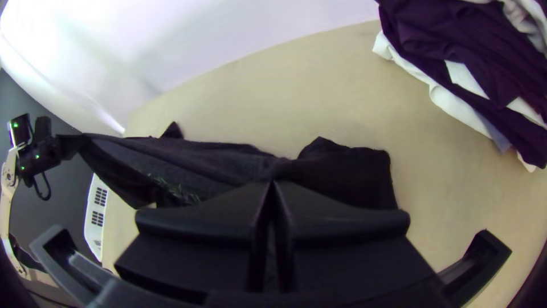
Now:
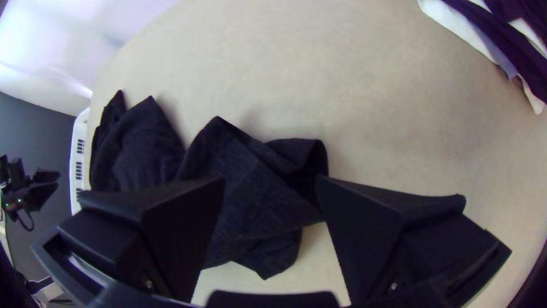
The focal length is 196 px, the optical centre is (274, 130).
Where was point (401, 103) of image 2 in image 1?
[405, 189]
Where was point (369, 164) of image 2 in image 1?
hidden
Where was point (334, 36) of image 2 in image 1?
[358, 131]
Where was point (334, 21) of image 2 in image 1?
[359, 117]
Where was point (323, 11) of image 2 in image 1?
[351, 106]
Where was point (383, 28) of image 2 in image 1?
[398, 123]
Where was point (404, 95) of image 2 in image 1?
[408, 182]
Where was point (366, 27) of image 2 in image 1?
[384, 122]
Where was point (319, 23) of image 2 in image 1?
[347, 118]
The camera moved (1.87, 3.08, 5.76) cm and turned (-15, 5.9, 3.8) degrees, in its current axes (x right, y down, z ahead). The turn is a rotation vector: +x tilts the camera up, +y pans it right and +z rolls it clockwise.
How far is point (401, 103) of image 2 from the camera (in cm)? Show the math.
In image 1: (405, 189)
Lens distortion: too large to triangulate
Depth by eye ~ 14.5 cm
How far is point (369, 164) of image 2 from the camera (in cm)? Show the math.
In image 1: hidden, so can't triangulate
Depth by eye ~ 14.9 cm
